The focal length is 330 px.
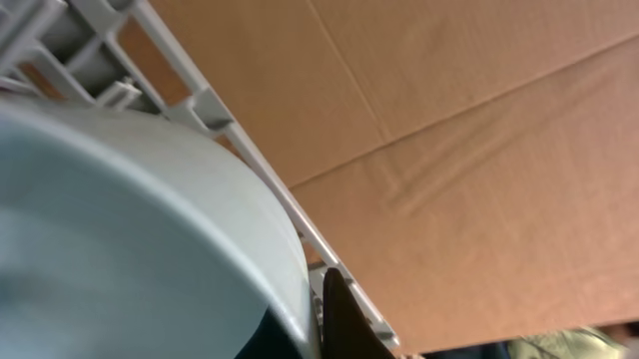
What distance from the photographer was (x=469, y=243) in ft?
1.41

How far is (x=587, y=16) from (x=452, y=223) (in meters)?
0.25

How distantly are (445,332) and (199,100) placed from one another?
53.2 centimetres

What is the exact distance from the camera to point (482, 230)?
0.41 m

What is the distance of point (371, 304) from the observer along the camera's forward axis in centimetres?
34.1

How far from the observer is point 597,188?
35.6 cm

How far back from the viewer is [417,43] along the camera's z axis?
31.2cm

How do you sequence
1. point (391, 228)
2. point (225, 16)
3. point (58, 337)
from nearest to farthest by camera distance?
point (58, 337)
point (225, 16)
point (391, 228)

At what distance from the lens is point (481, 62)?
0.31m

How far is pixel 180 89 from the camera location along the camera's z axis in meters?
0.24

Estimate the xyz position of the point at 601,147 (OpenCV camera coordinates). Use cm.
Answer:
(29.5, -3.2, 33.2)

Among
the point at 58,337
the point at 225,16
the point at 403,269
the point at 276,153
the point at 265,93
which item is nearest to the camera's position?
the point at 58,337

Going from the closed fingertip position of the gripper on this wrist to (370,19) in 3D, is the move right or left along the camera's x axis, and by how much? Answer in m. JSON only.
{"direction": "right", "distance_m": 0.052}

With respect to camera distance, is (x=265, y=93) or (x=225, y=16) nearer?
(x=225, y=16)

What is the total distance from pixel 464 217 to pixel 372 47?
0.24m

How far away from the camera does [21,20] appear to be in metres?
0.17

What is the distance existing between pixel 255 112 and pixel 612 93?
14.18 inches

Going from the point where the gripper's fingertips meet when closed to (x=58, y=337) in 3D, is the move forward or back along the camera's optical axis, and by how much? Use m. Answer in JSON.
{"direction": "forward", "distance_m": 0.029}

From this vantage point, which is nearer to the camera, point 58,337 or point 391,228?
point 58,337

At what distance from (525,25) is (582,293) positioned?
1.239 ft

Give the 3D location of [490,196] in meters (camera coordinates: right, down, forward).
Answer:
(0.208, 0.023, 0.385)

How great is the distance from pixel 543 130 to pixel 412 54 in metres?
0.16

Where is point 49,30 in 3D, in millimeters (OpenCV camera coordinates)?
(-185, -102, 222)

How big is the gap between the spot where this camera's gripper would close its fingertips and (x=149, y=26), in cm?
20.8

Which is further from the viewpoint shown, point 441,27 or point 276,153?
point 276,153

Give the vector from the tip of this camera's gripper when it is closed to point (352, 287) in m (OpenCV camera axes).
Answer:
(0.036, 0.073, 0.223)

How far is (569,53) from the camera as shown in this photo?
29.3 centimetres
